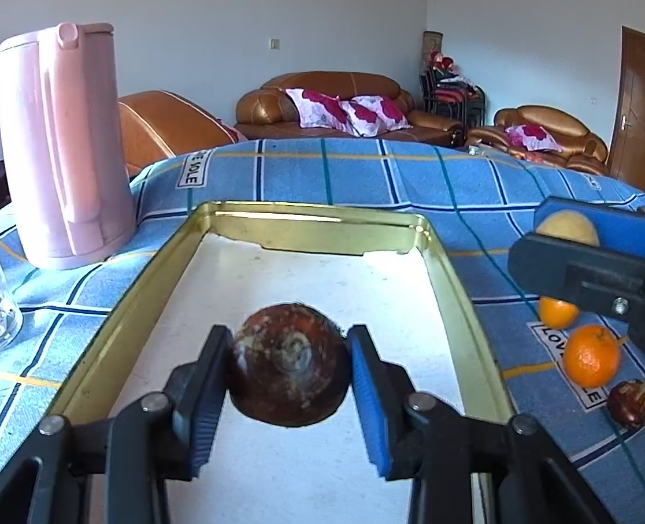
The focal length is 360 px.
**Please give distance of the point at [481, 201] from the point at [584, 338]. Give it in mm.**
roughly 256 mm

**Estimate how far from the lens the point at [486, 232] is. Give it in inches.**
roughly 14.9 in

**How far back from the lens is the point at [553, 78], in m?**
roughly 3.026 m

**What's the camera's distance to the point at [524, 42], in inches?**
roughly 120.8 in

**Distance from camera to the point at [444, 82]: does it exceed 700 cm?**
no

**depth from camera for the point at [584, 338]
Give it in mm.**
roughly 191 mm

